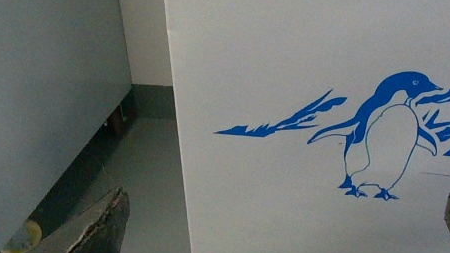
Q: does the gripper need to shift right to line up with the penguin graphic seen at (385,130)
Format: JSON
A: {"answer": true}
Q: how far forward along the gripper's pointing direction is the penguin graphic seen at (385,130) relative to the finger tips
Report lengths in cm. Format: JSON
A: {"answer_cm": 20.7}
